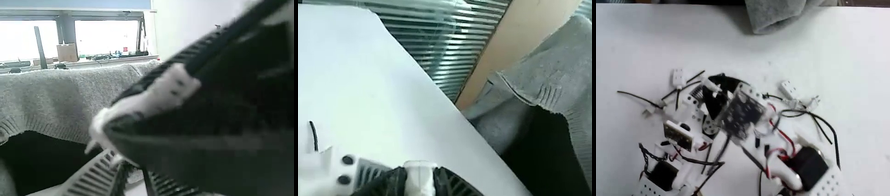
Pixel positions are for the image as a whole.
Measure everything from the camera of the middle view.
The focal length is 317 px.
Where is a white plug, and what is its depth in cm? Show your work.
Location: (418, 189)
Edges: (403, 192), (435, 195)
Size in pixels = sqrt((435 - 403)^2 + (195 - 192)^2) = 32 px
Real size: about 1.2 cm
Depth = focal length * real size / size in pixels = 317 * 1.2 / 32 = 11.9 cm
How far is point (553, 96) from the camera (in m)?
0.436
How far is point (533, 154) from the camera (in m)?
0.572
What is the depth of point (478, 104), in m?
0.588
